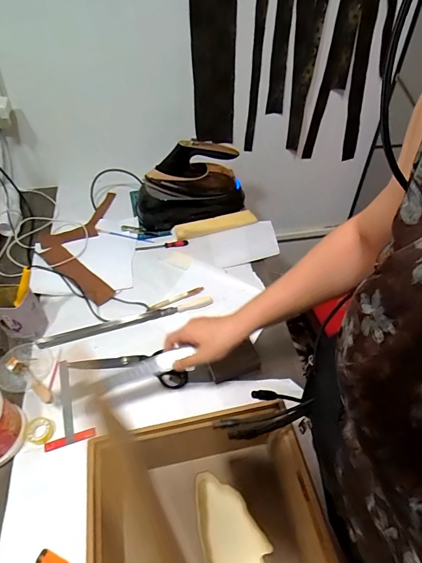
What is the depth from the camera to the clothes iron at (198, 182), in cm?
98.0
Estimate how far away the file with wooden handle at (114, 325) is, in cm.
79.8
